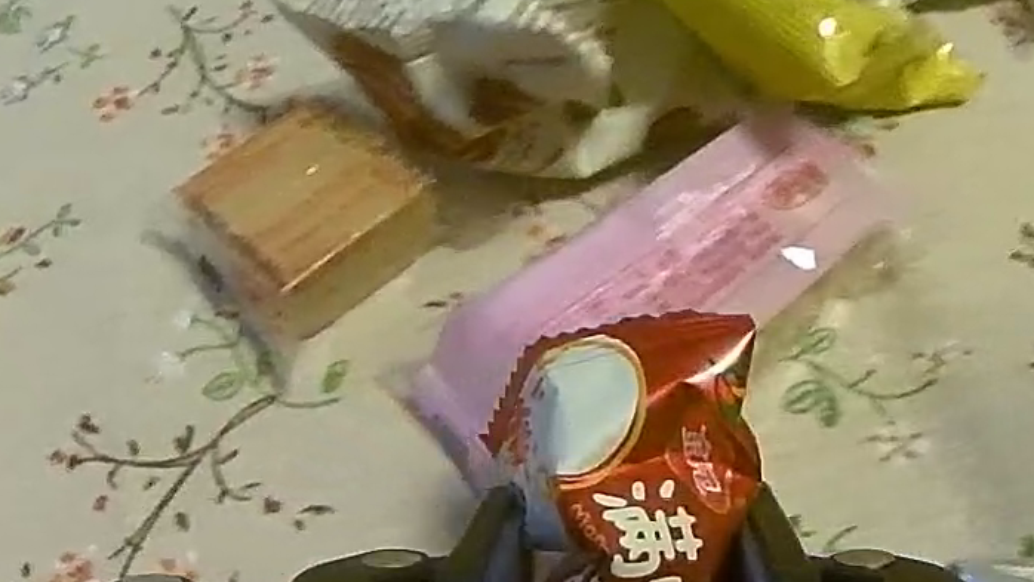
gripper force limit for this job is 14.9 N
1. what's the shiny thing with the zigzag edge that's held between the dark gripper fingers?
a red snack packet
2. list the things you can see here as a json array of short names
["red snack packet", "pink packet", "brown block", "white and brown wrapper", "yellow wrapper", "floral tablecloth", "gripper fingers"]
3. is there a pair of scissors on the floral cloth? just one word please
no
4. Determine whether the brown wafer block at [304, 216] is wider than 0.06 metres.
No.
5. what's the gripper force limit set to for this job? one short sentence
the gripper force limit is 14.9 N.
6. camera to the red snack packet at [637, 557] distance pls
0.123 metres.
